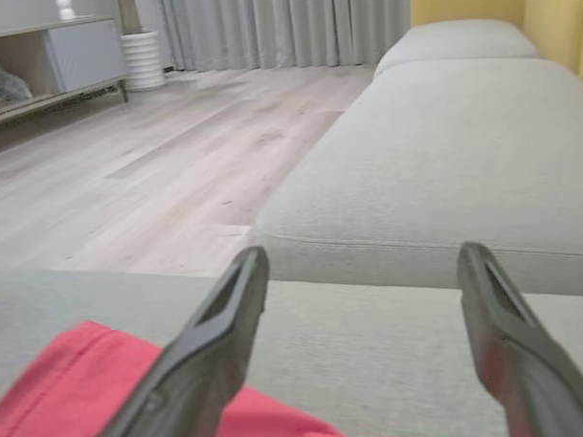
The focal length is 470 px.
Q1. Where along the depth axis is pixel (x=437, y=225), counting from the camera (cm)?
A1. Approximately 50.0 centimetres.

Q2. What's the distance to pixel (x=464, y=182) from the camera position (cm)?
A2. Approximately 55.0 centimetres.

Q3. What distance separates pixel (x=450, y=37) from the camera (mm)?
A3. Approximately 1750 millimetres.

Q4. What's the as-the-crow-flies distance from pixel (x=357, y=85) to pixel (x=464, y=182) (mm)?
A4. Approximately 2326 millimetres.

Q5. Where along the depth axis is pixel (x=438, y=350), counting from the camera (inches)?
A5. Approximately 11.4 inches.

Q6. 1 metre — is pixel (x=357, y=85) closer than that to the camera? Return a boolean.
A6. False

